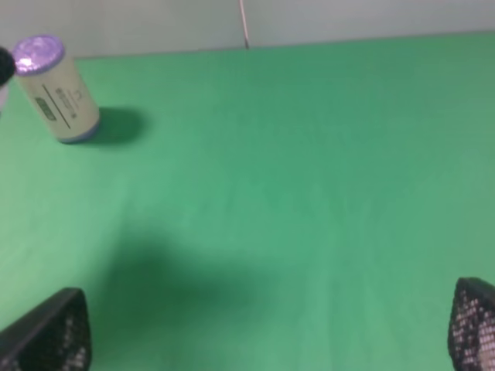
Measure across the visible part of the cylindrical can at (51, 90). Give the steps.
True span ≈ 5.9 cm
Edge pixels: (32, 102), (79, 75)
Apparent span = √((79 − 32)² + (102 − 75)²) = 54 px
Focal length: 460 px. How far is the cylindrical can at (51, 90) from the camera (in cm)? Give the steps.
Depth = focal length × true span / apparent span = 460 × 5.9 / 54 = 50.3 cm
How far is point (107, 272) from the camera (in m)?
0.457
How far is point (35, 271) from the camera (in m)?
0.467
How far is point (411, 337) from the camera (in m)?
0.379
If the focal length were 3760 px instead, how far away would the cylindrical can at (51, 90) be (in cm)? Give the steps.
Depth = focal length × true span / apparent span = 3760 × 5.9 / 54 = 410.8 cm
